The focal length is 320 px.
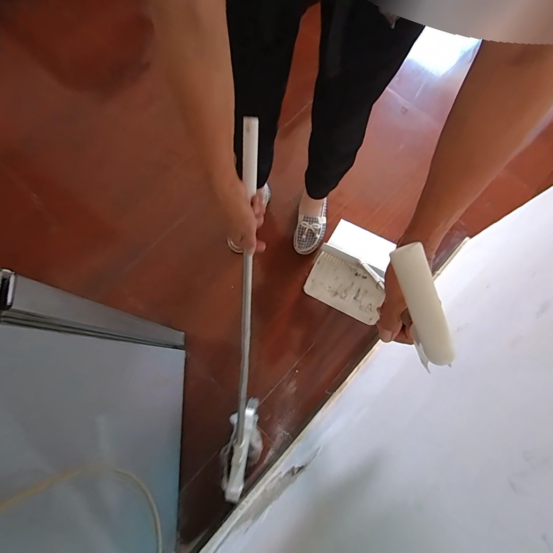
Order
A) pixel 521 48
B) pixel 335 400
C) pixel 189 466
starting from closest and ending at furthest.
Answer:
pixel 521 48 → pixel 335 400 → pixel 189 466

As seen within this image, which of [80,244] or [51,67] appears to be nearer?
[80,244]

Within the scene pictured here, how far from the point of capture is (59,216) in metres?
1.135

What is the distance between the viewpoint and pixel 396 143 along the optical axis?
3.858ft

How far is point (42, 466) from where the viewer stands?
0.743 m

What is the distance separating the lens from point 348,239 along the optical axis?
3.196 feet

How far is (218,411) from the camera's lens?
38.35 inches

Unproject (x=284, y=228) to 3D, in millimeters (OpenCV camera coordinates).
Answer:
(26, -165, 1112)

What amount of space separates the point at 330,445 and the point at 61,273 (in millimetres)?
986

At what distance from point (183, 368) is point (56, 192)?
77.9 centimetres

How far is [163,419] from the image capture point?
0.907 m

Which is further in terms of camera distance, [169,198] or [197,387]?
[169,198]

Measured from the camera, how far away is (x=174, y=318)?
979 mm

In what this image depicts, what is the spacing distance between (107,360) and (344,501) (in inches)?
29.39

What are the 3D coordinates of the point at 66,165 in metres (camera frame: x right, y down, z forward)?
(-0.764, -0.404, 1.183)

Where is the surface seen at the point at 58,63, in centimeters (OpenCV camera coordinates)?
(-105.9, -103.8, 158.0)

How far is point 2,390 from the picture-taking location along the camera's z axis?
722mm

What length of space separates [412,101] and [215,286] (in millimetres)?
1008

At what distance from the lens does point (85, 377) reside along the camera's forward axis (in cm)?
85.7

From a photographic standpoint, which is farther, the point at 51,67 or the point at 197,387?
the point at 51,67

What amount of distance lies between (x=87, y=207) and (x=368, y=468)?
47.47 inches

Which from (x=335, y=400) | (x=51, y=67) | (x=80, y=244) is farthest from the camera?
(x=51, y=67)

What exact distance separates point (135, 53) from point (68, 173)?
112.0 cm
